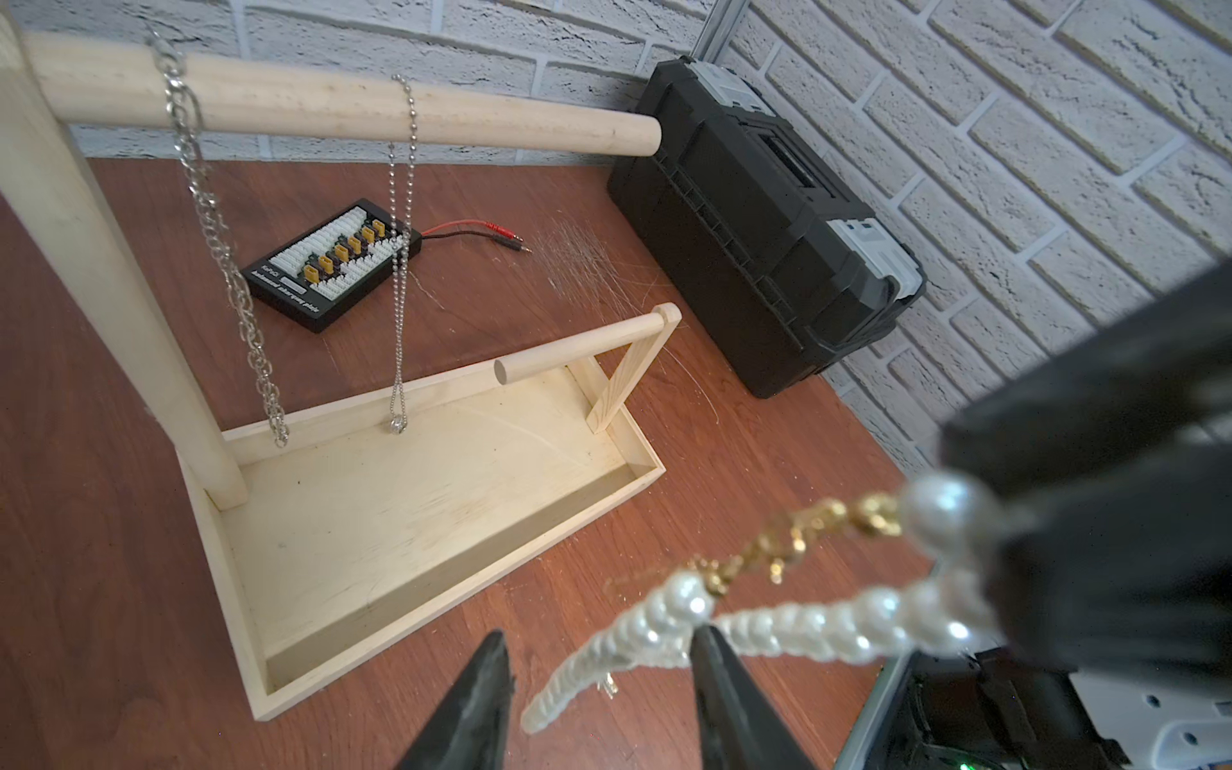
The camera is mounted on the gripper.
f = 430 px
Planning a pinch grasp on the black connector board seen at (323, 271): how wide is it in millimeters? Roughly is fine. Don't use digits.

seventy-nine millimetres

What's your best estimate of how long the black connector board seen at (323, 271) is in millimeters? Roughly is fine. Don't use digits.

one hundred thirty-six millimetres

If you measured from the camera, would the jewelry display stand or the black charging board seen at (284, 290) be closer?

the jewelry display stand

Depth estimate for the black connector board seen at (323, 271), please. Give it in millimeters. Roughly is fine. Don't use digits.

three hundred seventy-four millimetres

